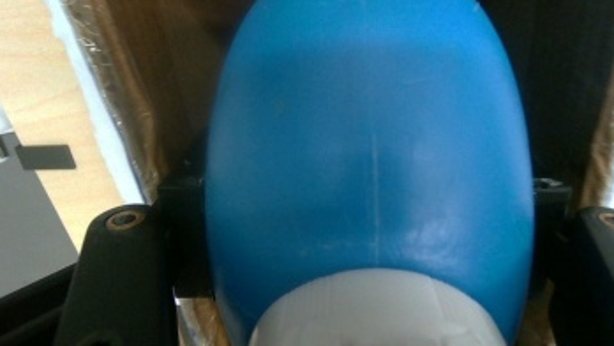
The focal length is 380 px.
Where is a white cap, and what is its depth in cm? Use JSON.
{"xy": [362, 306], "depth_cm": 5.3}
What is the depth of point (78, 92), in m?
0.272
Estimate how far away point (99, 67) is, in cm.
7.3
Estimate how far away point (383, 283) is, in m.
0.056
